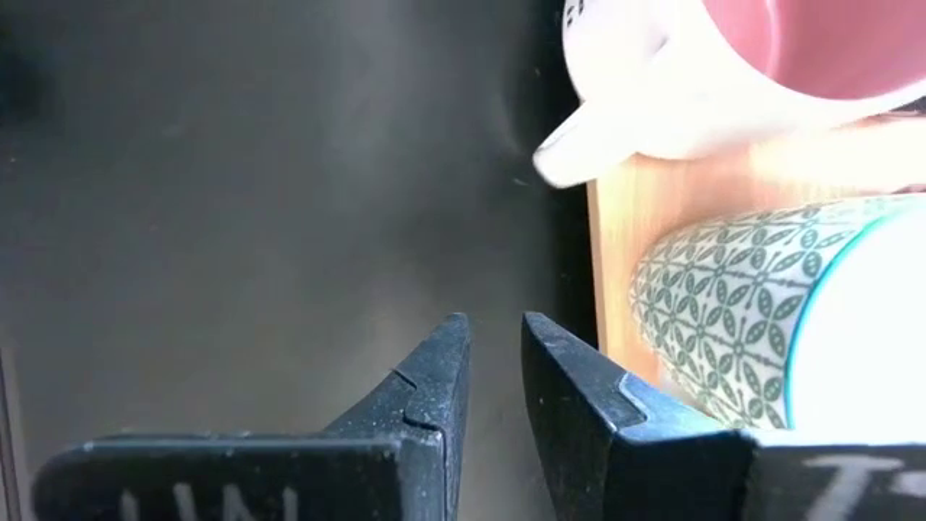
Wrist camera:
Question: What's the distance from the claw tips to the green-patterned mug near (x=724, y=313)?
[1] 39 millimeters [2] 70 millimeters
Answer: [2]

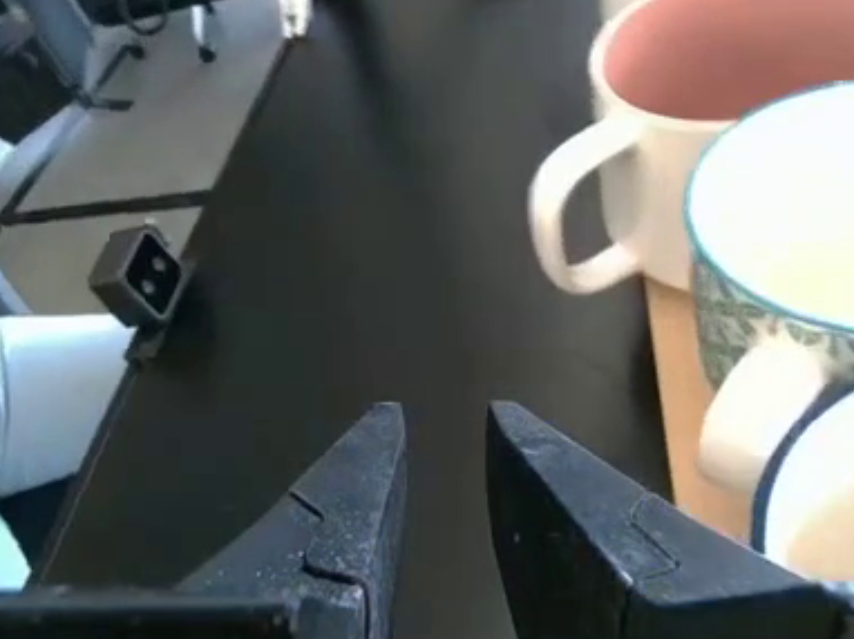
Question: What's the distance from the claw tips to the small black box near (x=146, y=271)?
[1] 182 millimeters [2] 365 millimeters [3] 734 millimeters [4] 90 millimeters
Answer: [2]

